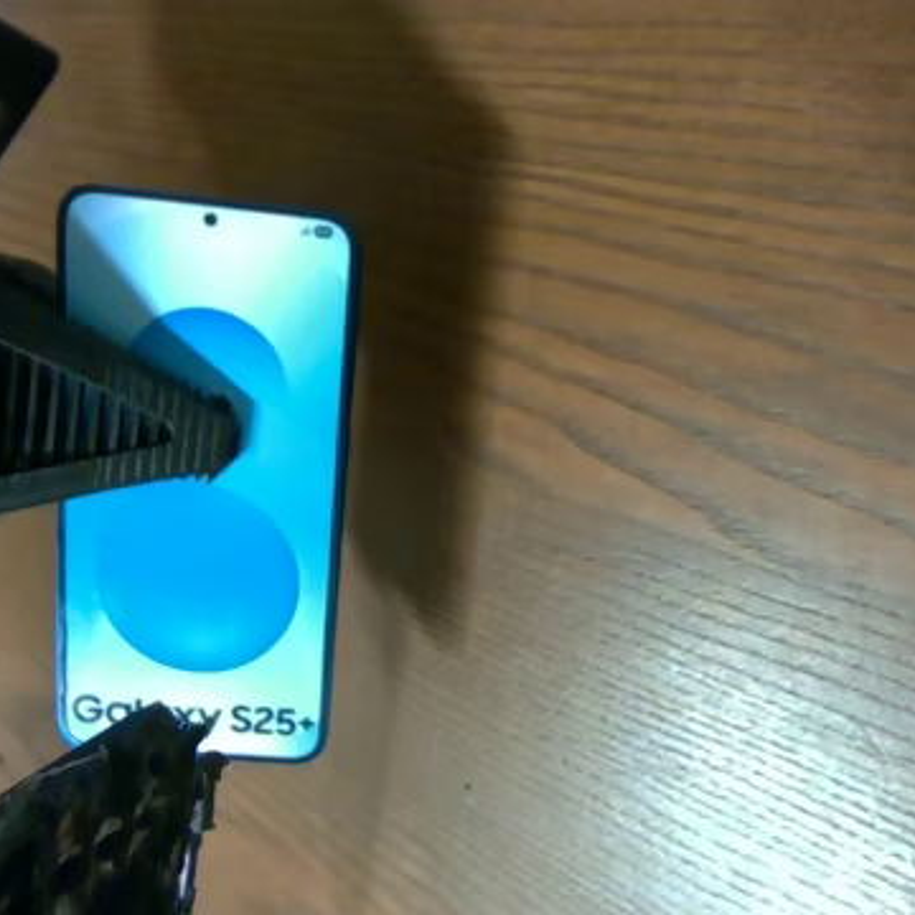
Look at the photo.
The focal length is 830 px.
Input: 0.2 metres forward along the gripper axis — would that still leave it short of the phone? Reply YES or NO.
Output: NO.
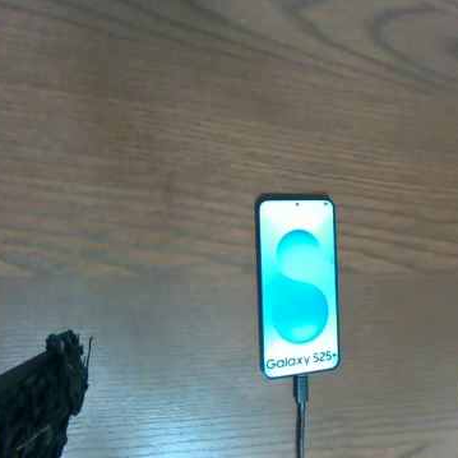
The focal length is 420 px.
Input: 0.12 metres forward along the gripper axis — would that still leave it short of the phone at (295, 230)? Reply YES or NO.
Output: YES.
